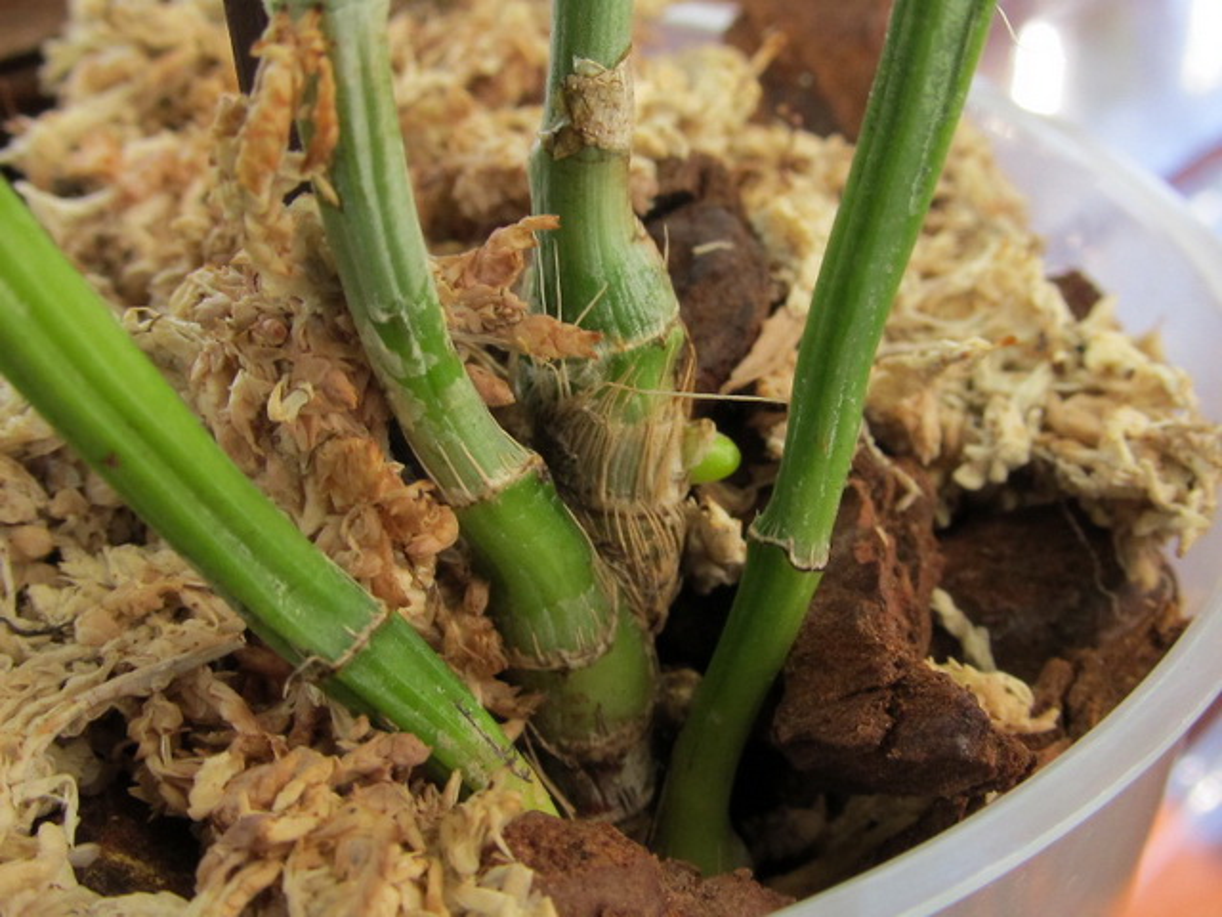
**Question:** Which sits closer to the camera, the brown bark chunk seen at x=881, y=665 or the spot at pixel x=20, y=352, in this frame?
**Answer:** the spot at pixel x=20, y=352

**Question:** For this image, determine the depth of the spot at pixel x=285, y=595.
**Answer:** 11.9 cm

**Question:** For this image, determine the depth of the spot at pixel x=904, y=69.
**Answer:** 11.8 cm

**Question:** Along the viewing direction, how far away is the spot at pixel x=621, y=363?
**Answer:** 13.4 cm

